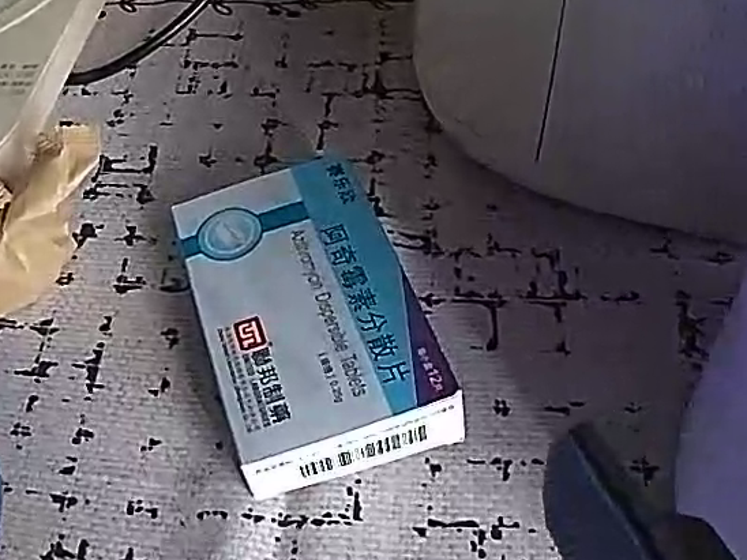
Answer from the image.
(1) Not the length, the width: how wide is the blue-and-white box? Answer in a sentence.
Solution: A gripper closing on the blue-and-white box needs an opening of about 62 mm.
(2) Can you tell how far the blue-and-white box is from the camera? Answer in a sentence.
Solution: Looking through the camera, the blue-and-white box is about 230 mm away.
